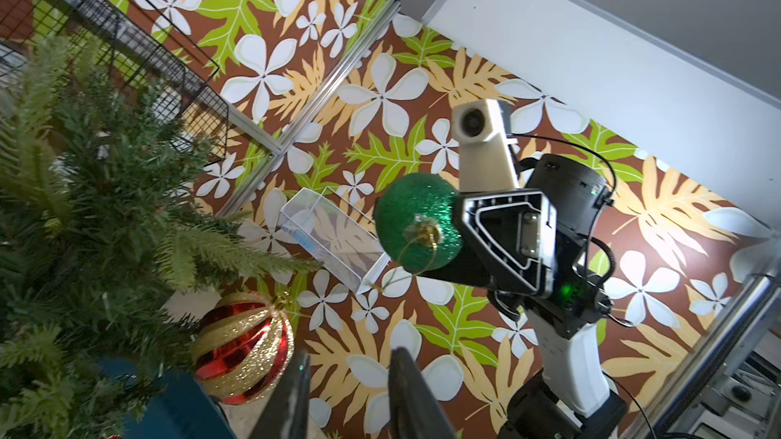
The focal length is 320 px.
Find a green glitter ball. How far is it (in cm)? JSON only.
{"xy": [413, 210], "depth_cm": 17.8}
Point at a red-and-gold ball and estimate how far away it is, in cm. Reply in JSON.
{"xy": [246, 341], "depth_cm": 22.5}
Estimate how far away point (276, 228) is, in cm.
94.0
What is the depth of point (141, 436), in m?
0.435
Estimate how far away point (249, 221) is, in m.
0.968
